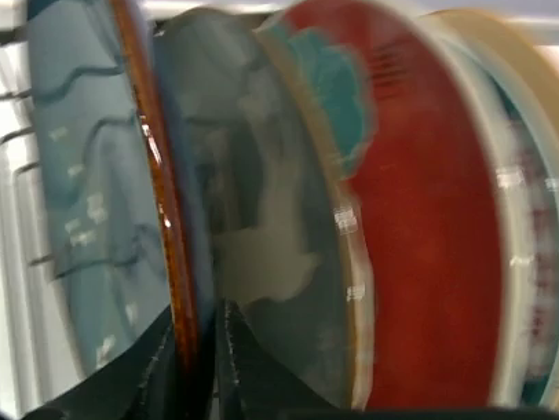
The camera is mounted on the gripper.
Of the point at (273, 404) and the dark teal plate at pixel (88, 186), the more distant from the viewpoint is the dark teal plate at pixel (88, 186).
Of the point at (26, 204) and the grey plate at pixel (260, 227), the more distant from the viewpoint is the point at (26, 204).
Of the point at (44, 354) and the point at (164, 372), the more distant from the viewpoint is the point at (44, 354).
